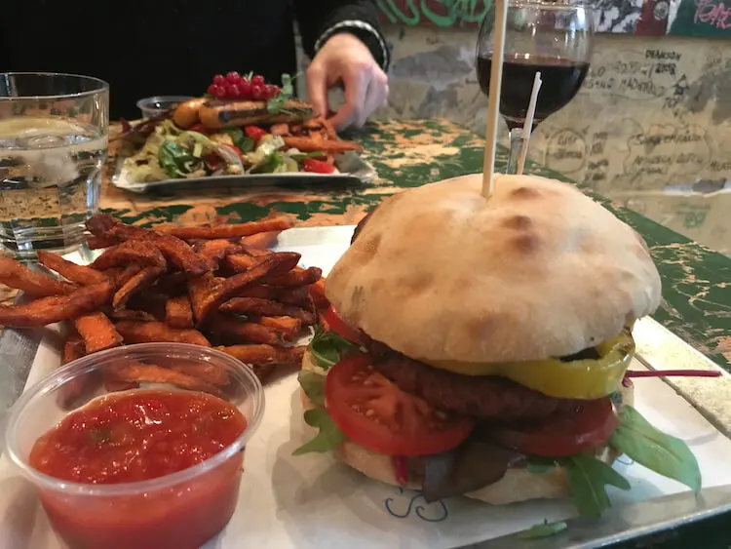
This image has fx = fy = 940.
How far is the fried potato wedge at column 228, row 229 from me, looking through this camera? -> 18.6 inches
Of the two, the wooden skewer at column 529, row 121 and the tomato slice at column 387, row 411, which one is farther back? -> The wooden skewer
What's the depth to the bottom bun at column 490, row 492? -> 13.1 inches
